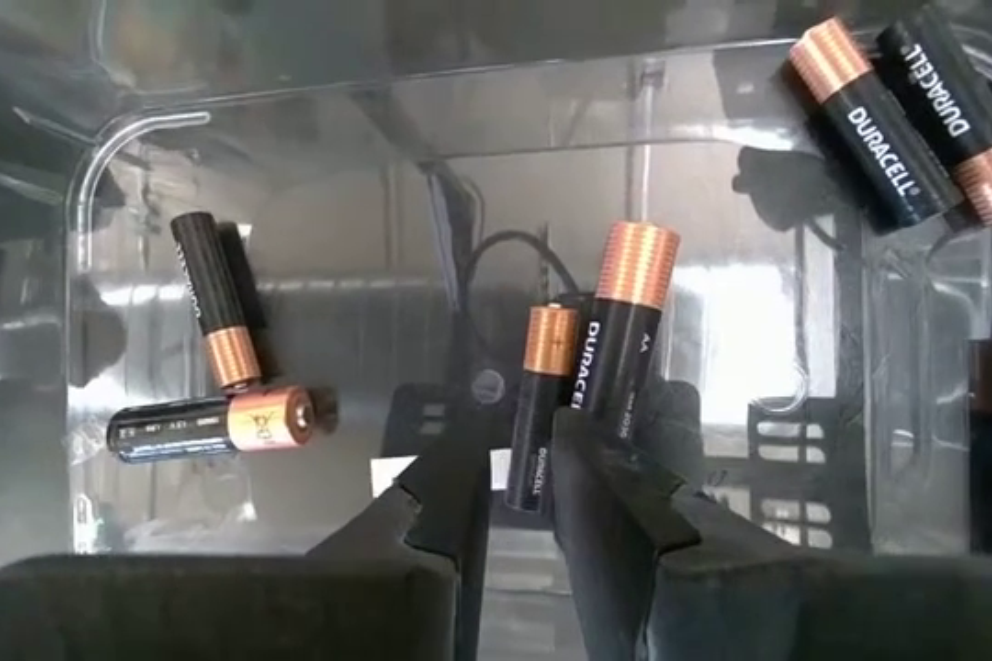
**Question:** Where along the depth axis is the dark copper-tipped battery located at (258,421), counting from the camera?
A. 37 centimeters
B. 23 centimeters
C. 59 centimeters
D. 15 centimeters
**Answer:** D

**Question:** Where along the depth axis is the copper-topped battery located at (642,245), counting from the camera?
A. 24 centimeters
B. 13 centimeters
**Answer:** B

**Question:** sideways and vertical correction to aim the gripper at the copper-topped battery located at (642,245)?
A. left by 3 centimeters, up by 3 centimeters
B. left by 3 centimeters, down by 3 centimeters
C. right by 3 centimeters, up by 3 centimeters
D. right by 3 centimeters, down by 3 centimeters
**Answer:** C

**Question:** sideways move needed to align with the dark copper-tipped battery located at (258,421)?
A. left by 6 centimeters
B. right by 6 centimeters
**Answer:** A

